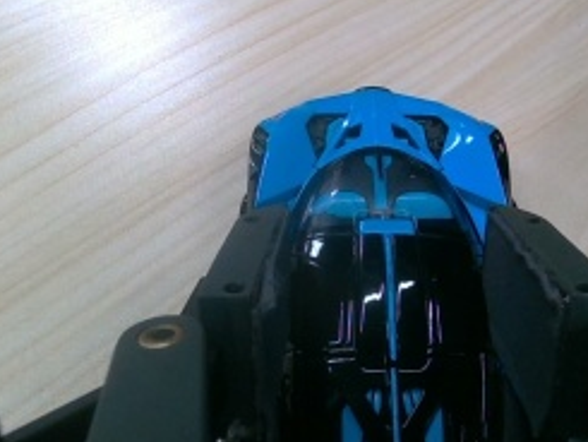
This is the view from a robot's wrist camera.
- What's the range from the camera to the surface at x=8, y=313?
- 139 mm
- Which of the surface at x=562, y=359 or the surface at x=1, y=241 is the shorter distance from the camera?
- the surface at x=562, y=359
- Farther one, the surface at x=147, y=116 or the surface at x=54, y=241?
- the surface at x=147, y=116
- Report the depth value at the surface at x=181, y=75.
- 185 mm
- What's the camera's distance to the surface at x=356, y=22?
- 198 mm
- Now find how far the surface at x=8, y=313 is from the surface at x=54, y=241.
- 22 mm
